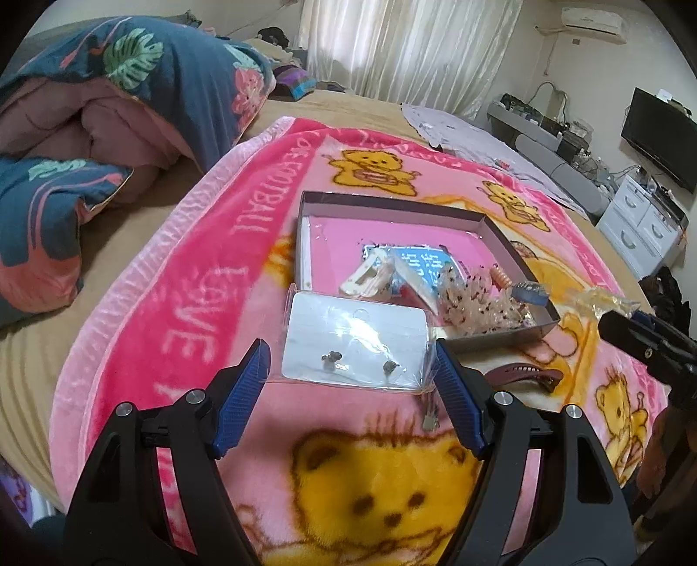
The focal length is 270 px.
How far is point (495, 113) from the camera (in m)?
2.175
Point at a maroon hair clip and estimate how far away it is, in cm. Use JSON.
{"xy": [522, 374], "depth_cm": 21.1}
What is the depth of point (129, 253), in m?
0.272
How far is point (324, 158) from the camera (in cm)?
52.2
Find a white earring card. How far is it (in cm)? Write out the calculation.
Location: (355, 335)
Endpoints: (286, 334), (430, 351)
Size in pixels = √((430 - 286)² + (351 - 334)²) = 145 px
Actual size ≈ 6.4 cm
Distance from the camera = focal length × actual size / size in pixels = 270 × 6.4 / 145 = 11.9 cm
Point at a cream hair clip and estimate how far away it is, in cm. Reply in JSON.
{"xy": [370, 276], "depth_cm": 25.7}
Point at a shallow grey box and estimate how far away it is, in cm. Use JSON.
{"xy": [392, 202], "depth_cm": 37.4}
